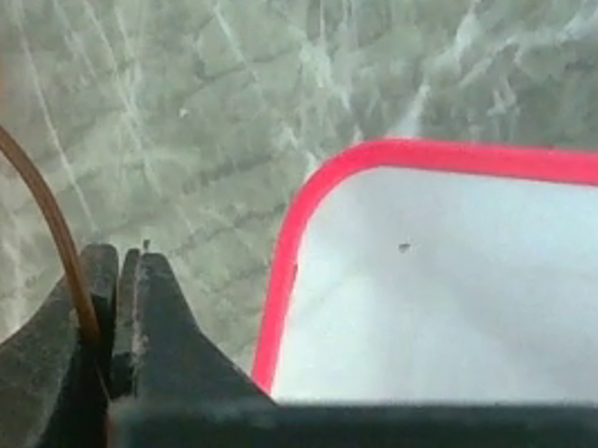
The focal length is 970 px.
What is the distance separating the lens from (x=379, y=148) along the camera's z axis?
207 mm

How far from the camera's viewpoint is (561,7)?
0.845ft

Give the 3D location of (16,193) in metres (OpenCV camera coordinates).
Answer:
(-0.067, -0.007, 0.223)

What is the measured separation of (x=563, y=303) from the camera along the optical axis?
17.8cm

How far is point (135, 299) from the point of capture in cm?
11.5

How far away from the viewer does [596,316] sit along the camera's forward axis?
174 mm

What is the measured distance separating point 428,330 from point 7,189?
10.1cm

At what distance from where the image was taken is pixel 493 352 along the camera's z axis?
18.4 centimetres

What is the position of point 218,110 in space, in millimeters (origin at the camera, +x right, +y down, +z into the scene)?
(-20, -28, 235)

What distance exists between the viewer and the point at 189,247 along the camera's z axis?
0.771 feet

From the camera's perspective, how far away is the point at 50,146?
22.5cm

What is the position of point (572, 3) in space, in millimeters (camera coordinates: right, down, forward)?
(69, -57, 259)

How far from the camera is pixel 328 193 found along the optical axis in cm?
21.3

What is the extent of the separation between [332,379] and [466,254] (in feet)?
0.13
